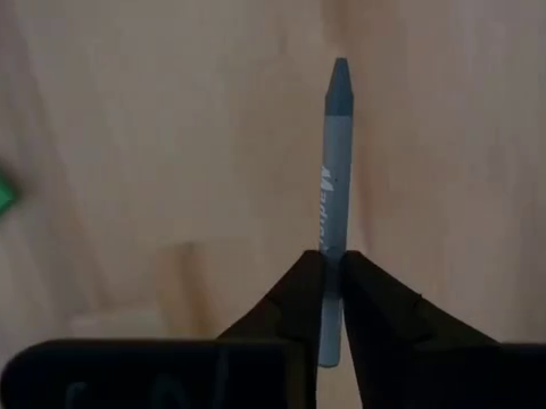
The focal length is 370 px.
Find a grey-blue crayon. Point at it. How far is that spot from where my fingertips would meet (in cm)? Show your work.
Where the fingertips would meet: at (337, 272), depth ~ 11.0 cm
Grey-blue crayon: at (340, 100), depth ~ 10.3 cm
Ahead = object depth - fingertip depth = 10.3 - 11.0 = -0.7 cm
Right of the fingertips ~ 0.0 cm
Down from the fingertips ~ -4.9 cm
Distance = sqrt(ahead**2 + right**2 + down**2) = sqrt((-0.7)**2 + 0.0**2 + (-4.9)**2) = 4.9 cm
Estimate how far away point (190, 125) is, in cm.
14.2
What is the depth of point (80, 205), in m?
0.149
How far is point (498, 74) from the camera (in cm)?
14.2
